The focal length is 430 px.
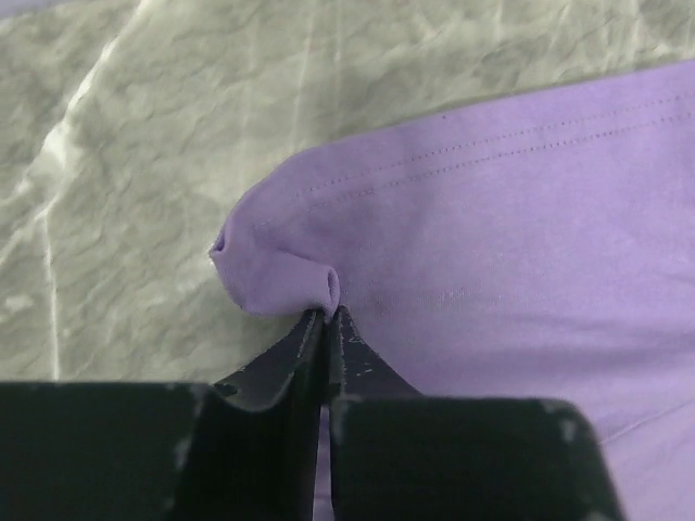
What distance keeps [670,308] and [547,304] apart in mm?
46

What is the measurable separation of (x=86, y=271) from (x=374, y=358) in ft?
0.365

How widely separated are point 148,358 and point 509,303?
13.2cm

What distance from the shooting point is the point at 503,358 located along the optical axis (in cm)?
15.4

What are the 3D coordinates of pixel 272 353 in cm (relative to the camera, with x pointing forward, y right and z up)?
(9.7, -1.7, -2.1)

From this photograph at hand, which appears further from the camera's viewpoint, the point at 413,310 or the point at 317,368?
the point at 413,310

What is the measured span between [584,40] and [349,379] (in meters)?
0.144

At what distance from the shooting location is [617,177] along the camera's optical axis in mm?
149

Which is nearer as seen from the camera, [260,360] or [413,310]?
[260,360]

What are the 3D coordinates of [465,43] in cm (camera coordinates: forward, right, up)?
(14.4, 4.1, 7.5)

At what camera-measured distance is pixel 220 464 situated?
0.038m

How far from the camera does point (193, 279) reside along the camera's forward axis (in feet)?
0.490

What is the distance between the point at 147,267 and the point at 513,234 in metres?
0.129

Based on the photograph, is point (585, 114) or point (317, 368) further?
point (585, 114)

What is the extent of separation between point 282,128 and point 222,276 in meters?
0.054

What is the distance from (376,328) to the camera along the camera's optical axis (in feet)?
0.501

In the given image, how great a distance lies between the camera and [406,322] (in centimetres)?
15.2

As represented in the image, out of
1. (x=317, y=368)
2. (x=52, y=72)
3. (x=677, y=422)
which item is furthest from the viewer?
(x=677, y=422)

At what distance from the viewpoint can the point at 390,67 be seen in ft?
0.470

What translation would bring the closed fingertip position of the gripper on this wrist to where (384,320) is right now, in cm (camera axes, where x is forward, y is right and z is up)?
(0.3, 2.0, -0.3)

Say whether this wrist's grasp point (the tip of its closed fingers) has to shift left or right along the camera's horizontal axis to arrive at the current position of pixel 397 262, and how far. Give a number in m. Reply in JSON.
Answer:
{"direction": "right", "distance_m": 0.024}

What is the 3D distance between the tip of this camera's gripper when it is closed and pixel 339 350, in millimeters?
50

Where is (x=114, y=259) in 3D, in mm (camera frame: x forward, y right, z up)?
(147, -80, 1)

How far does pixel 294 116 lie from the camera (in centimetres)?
14.4

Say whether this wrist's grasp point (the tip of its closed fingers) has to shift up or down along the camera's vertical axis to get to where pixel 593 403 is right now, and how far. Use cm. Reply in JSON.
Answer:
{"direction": "down", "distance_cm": 3.5}

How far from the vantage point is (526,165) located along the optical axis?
0.485ft

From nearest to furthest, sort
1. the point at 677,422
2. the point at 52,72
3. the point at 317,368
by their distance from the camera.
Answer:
the point at 317,368 < the point at 52,72 < the point at 677,422
